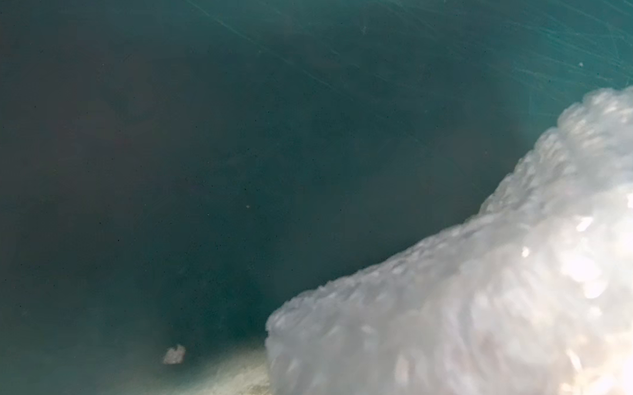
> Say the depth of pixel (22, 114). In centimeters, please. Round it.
12 cm or so.
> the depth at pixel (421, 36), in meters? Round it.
Approximately 0.13 m.
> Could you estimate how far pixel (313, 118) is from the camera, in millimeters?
The depth is 131 mm.
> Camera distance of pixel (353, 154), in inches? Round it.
It's roughly 5 in from the lens.
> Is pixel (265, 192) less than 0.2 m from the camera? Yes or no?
yes
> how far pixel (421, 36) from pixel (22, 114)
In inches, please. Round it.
Straight line: 5 in.
